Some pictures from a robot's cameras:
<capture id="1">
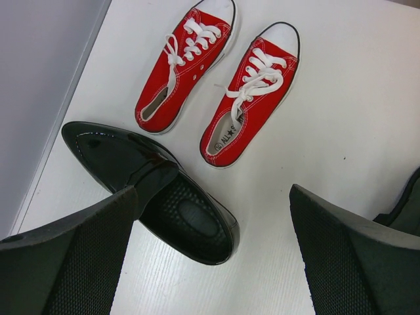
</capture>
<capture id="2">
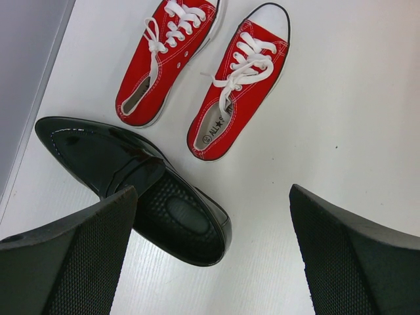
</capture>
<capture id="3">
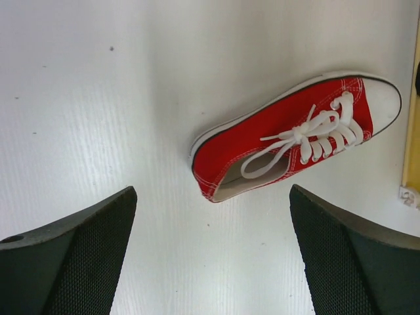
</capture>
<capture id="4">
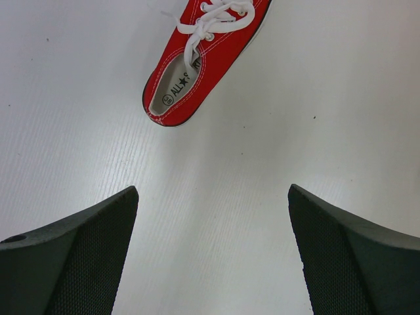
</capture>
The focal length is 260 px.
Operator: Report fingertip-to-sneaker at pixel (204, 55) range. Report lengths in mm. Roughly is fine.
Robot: That's about 167 mm.
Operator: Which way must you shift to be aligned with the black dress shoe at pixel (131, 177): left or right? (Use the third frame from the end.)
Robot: Left for the black dress shoe at pixel (131, 177).
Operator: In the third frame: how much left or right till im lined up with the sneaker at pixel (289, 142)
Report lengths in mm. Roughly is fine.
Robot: It comes to 74 mm right.
